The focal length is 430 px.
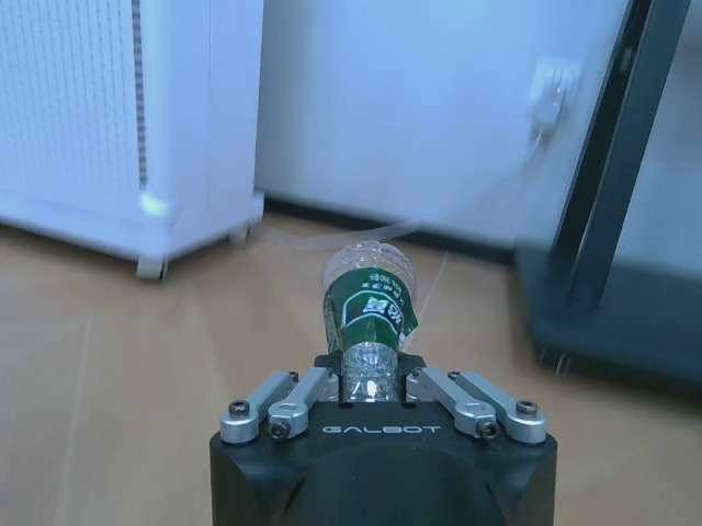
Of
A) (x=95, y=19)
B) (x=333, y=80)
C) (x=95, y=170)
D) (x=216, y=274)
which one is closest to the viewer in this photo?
(x=95, y=19)

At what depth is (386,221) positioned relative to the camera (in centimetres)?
106.1

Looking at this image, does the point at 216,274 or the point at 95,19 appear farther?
the point at 216,274

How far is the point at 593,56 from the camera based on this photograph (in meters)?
0.818

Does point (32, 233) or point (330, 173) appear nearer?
point (32, 233)

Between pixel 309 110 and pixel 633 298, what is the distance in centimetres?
78.6

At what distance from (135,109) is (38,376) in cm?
35.8

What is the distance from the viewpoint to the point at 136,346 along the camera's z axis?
1.778ft

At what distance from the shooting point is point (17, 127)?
657 millimetres

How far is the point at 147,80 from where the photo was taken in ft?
1.872

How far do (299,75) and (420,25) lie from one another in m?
0.298

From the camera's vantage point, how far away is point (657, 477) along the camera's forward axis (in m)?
0.445

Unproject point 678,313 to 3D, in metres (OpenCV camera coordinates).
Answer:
(0.498, 0.068, 0.637)

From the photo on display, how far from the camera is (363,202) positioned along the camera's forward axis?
3.516ft

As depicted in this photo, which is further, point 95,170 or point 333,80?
point 333,80

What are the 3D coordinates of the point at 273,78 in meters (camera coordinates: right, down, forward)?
(-0.177, -0.467, 1.049)

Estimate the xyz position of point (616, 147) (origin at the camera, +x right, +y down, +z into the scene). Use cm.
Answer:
(37.9, -17.0, 59.5)

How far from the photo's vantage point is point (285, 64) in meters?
1.026

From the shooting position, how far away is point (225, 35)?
67.2 centimetres

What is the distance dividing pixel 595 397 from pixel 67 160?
2.705 ft

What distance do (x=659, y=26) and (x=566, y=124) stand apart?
309 millimetres

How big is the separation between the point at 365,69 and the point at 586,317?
2.313 feet

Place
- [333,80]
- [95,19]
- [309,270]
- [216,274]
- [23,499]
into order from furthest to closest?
[333,80]
[309,270]
[216,274]
[95,19]
[23,499]
